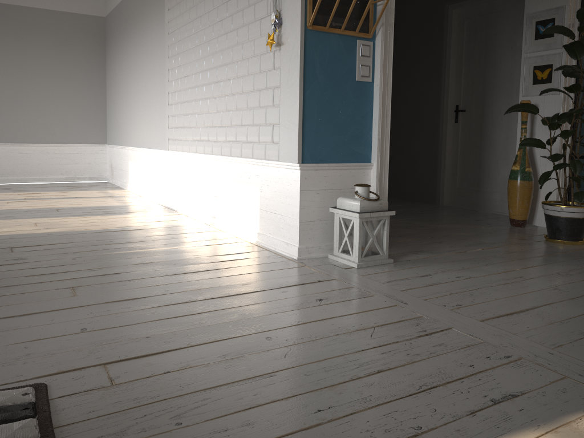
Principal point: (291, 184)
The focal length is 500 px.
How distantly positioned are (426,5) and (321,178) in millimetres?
3794

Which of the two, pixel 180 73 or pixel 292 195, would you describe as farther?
pixel 180 73

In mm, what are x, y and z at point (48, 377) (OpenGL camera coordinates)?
(-750, -593, -1553)

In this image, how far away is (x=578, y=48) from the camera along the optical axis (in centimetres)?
378

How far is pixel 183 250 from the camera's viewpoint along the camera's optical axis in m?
3.33

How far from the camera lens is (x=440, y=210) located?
5483mm

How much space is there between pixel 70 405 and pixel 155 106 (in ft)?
15.4

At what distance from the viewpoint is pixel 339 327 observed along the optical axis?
2.01 meters

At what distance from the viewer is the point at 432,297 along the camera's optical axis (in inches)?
95.0

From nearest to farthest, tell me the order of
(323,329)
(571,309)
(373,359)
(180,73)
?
(373,359)
(323,329)
(571,309)
(180,73)

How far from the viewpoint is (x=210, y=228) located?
4138mm

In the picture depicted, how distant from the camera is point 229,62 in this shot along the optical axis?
12.8ft

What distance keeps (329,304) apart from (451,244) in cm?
171

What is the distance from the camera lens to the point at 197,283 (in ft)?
8.44

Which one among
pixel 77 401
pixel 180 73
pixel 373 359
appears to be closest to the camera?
pixel 77 401

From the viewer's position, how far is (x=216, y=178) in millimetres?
4253

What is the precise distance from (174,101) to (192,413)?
4.10 metres

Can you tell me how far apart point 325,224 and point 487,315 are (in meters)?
1.26

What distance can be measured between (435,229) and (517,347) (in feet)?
8.18

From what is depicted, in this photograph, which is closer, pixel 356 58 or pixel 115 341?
pixel 115 341

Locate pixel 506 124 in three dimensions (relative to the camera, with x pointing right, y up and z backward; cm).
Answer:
(224, 63, -527)

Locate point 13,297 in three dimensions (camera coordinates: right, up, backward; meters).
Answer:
(-1.27, -0.52, -2.29)

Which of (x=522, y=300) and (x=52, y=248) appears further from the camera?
(x=52, y=248)
